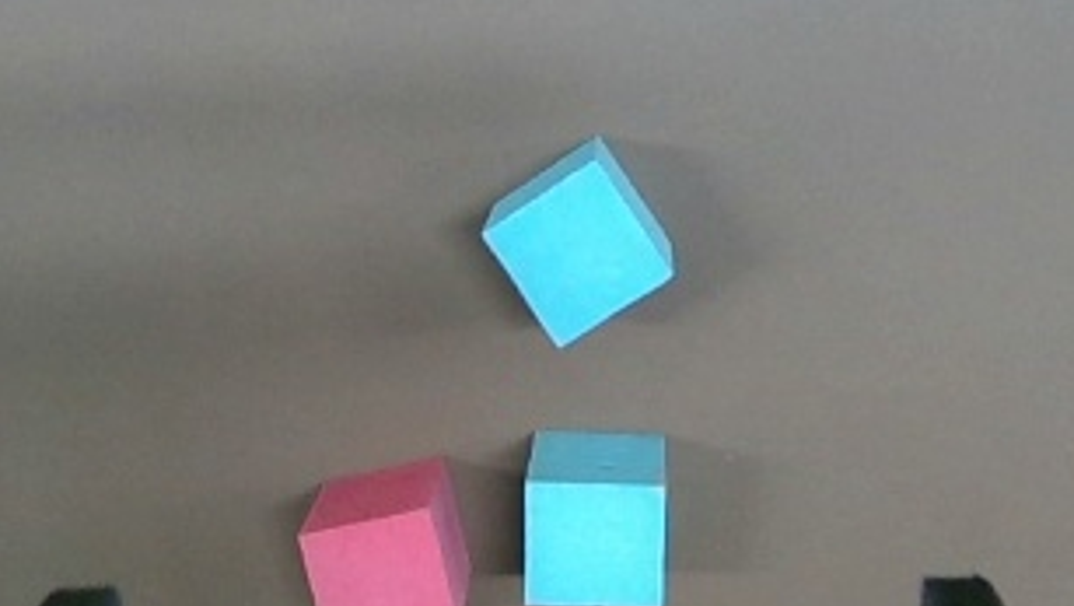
> Is the red block seen at <379, 541> located up or down from the light blue cube seen at <582, 243>, as seen in the picture?
down
> With the light blue cube seen at <582, 243> as the goal, is the required motion of the red block seen at <379, 541> to the left or to the right in the image?
right
> Is the light blue cube seen at <582, 243> skinnier than 3cm?
no
